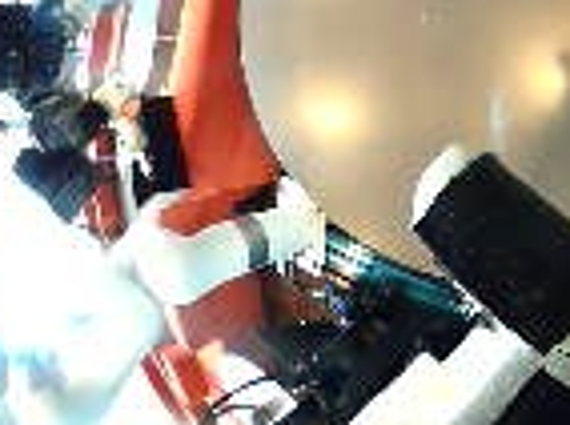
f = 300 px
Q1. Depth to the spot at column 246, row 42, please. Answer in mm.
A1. 549 mm

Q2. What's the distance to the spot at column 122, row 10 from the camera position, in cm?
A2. 285.6 cm

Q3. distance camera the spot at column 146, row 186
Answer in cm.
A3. 125.6 cm

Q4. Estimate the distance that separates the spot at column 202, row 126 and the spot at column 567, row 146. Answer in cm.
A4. 110.0 cm

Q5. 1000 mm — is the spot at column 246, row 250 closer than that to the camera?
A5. yes

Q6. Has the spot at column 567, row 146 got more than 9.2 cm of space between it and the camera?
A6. yes

